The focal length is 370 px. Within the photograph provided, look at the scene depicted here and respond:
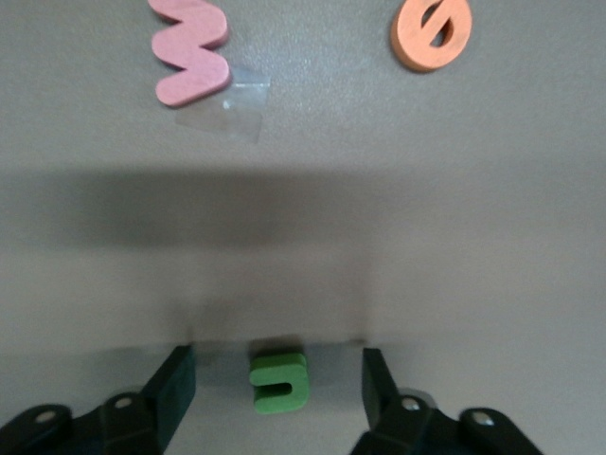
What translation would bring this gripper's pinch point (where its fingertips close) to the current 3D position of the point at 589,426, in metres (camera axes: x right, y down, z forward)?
(0.150, 0.037, 0.015)

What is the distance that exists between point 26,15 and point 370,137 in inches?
4.84

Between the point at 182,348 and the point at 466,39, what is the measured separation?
158 millimetres

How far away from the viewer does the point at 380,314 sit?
0.156 meters

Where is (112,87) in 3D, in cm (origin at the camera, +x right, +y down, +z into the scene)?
(-6.7, -4.9, 12.7)

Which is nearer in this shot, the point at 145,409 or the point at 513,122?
the point at 145,409

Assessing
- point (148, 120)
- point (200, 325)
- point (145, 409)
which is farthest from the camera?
point (200, 325)

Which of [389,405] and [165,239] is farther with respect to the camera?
[165,239]

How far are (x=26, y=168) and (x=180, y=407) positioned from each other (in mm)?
104

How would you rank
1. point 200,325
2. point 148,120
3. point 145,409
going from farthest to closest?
point 200,325, point 148,120, point 145,409

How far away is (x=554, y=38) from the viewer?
135 mm

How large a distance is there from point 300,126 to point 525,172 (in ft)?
0.302

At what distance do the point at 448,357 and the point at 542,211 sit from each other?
7.4 centimetres

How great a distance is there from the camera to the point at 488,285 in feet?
0.514

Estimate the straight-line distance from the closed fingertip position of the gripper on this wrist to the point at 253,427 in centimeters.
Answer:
3.2

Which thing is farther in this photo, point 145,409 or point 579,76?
point 579,76

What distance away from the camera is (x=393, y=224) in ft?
0.482

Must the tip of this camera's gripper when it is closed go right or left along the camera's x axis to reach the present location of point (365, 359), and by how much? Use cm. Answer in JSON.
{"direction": "right", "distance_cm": 3.4}

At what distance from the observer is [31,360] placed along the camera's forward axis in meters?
0.148

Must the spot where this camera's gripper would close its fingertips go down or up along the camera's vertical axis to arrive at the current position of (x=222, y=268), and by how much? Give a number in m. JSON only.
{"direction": "up", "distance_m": 0.044}

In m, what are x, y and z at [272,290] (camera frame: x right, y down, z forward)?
(-0.013, 0.025, 0.149)

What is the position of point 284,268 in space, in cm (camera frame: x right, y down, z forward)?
(-0.8, 1.6, 14.8)

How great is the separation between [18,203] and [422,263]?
0.515ft

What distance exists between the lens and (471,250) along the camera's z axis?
0.500 ft

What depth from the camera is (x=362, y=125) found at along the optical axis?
137 millimetres

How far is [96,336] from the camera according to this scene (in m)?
0.148

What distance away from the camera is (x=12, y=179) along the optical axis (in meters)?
0.131
